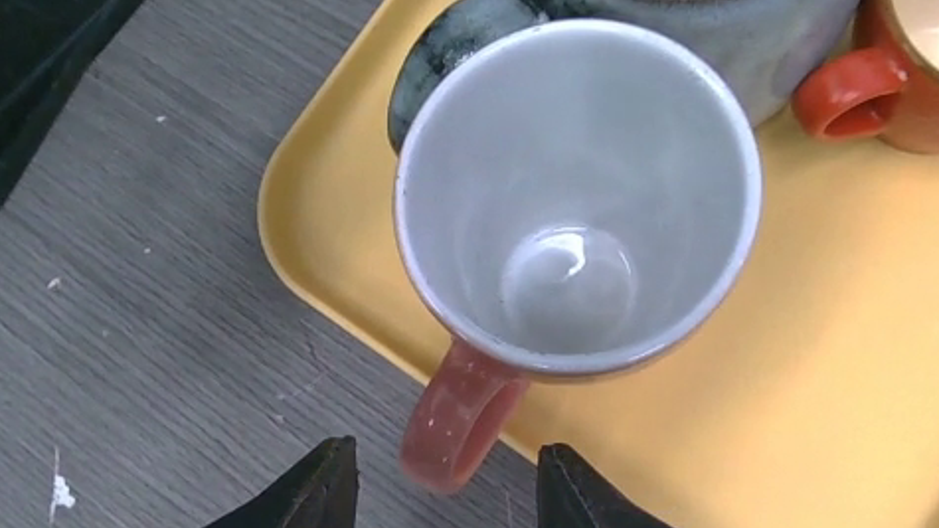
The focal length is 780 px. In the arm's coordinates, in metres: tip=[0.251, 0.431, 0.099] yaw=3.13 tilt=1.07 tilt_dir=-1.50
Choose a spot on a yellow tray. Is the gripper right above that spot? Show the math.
Yellow tray: at (843, 426)
Spot straight below the gripper: (453, 461)
Offset right in the image ≈ 0.099 m
Offset up in the image ≈ 0.013 m
Image right, in the arm's axes = (cos(yaw), sin(yaw)) = (cos(3.13), sin(3.13)) = (-1.000, 0.012)
Image up, in the arm's axes = (-sin(yaw), cos(yaw)) = (-0.012, -1.000)
Move = offset right × image right + offset up × image up = 0.099 × (-1.000, 0.012) + 0.013 × (-0.012, -1.000) = (-0.099, -0.012) m
Target = tip + move = (0.251, 0.431) + (-0.099, -0.012) = (0.152, 0.419) m
Distance to move = √((-0.099)² + (-0.012)²) = 0.100 m
Lined up (within 0.02 m)? 0.100 ≥ 0.02, so no
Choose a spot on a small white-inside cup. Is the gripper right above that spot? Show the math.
Small white-inside cup: at (578, 173)
Spot straight below the gripper: (453, 461)
Offset right in the image ≈ 0.027 m
Offset up in the image ≈ 0.075 m
Image right, in the arm's axes = (cos(yaw), sin(yaw)) = (cos(3.13), sin(3.13)) = (-1.000, 0.012)
Image up, in the arm's axes = (-sin(yaw), cos(yaw)) = (-0.012, -1.000)
Move = offset right × image right + offset up × image up = 0.027 × (-1.000, 0.012) + 0.075 × (-0.012, -1.000) = (-0.028, -0.075) m
Target = tip + move = (0.251, 0.431) + (-0.028, -0.075) = (0.223, 0.356) m
Distance to move = √((-0.028)² + (-0.075)²) = 0.080 m
Lined up (within 0.02 m)? 0.080 ≥ 0.02, so no
